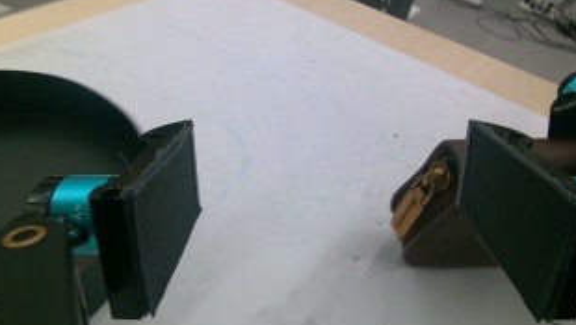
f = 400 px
The distance between the camera and the spot at pixel [212, 125] comes out to 25.7cm.
From the look of it, the gold clasp at [417, 201] is 18.3cm from the camera.
Of the spot at pixel [229, 234] and the spot at pixel [363, 171], the one farther from the camera is the spot at pixel [363, 171].
Looking through the camera, the spot at pixel [168, 86] is about 28.0cm away.
The camera sees the spot at pixel [366, 203] at a depth of 23.0cm.
